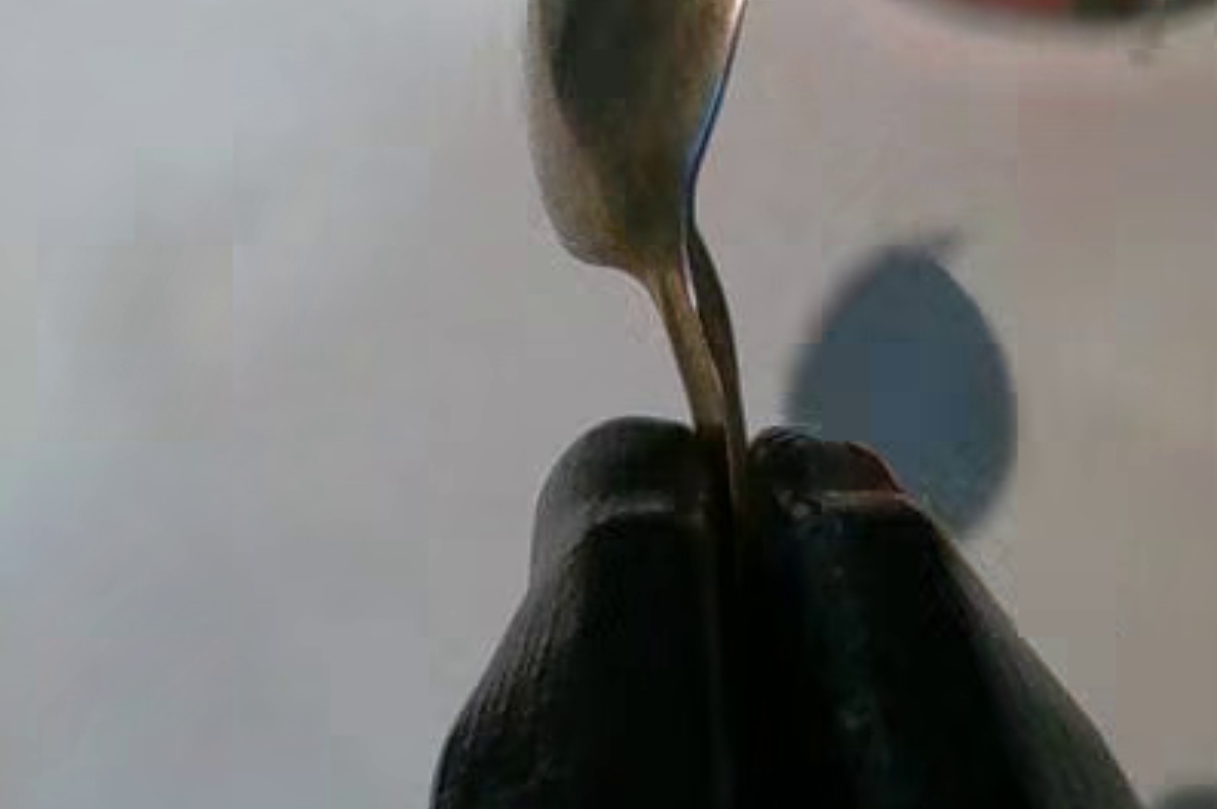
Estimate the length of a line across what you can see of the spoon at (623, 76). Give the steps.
Actual size ≈ 1.9 cm
Endpoints: (531, 74), (724, 80)
Size in the image = sqrt((724 - 531)^2 + (80 - 74)^2) = 193 px
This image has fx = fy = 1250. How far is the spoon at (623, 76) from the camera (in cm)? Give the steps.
Distance from the camera = focal length * actual size / size in the image = 1250 * 1.9 / 193 = 12.3 cm
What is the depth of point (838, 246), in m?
0.247
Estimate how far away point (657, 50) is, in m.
0.113
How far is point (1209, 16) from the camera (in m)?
0.300
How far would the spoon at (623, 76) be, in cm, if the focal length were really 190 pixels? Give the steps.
Distance from the camera = focal length * actual size / size in the image = 190 * 1.9 / 193 = 1.9 cm
